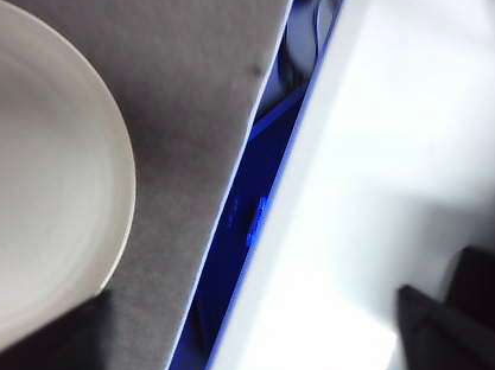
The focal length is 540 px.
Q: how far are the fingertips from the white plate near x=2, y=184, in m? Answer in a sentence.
The white plate near x=2, y=184 lies roughly 0.226 m from the fingertips.
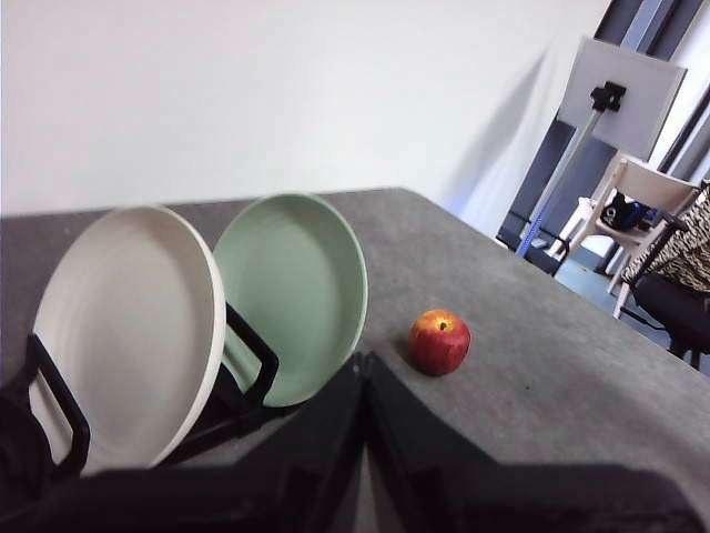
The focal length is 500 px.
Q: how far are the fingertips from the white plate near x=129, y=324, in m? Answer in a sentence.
The white plate near x=129, y=324 lies roughly 0.339 m from the fingertips.
